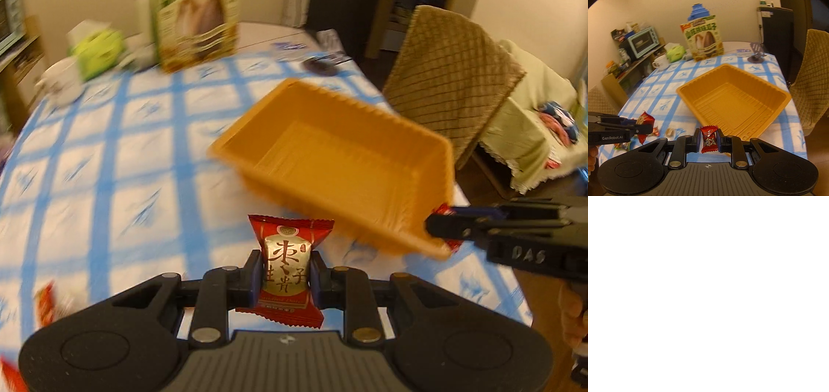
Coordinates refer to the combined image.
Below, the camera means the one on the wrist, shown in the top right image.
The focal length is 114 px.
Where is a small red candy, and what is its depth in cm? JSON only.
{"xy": [709, 138], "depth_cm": 12.7}
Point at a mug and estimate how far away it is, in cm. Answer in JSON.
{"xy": [661, 62], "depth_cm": 64.3}
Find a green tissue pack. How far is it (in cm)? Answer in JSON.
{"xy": [676, 52], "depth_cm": 71.1}
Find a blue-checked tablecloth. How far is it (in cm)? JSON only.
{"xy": [666, 90], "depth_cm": 49.2}
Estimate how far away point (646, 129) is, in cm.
16.8
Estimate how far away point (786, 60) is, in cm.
77.8
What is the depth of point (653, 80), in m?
0.619
